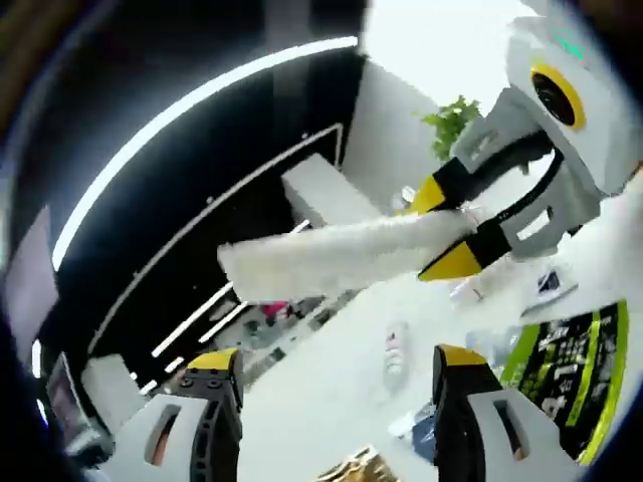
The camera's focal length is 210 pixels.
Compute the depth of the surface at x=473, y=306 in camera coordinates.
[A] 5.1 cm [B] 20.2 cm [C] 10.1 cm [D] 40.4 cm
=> B
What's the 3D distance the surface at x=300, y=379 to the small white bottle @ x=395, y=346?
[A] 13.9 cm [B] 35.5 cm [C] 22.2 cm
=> B
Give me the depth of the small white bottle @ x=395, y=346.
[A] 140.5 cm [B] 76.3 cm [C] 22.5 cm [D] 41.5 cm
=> C
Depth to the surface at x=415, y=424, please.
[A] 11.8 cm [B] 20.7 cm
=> A
